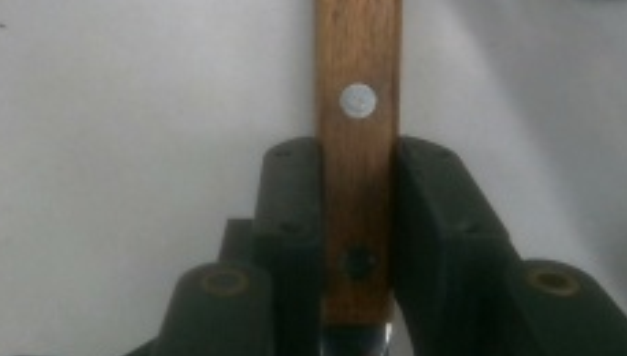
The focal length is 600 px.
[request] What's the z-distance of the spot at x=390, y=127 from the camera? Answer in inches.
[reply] The spot at x=390, y=127 sits about 3.3 inches away.
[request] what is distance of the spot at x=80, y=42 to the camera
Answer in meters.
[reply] It's 0.113 meters away.
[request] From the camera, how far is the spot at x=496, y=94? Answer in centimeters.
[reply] Around 11.4 centimeters.
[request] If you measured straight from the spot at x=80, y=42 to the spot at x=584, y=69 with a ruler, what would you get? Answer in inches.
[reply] My estimate is 3.8 inches.
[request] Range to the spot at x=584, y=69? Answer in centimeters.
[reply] Approximately 11.4 centimeters.
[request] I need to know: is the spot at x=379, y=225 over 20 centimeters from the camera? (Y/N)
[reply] N.
